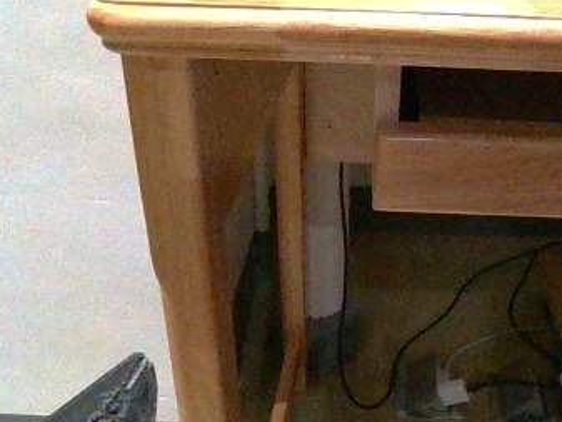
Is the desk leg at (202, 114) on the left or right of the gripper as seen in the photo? left
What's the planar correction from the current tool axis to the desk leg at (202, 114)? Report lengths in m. left: 0.095 and down: 0.052
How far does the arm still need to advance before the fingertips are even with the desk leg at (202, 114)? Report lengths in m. 0.277
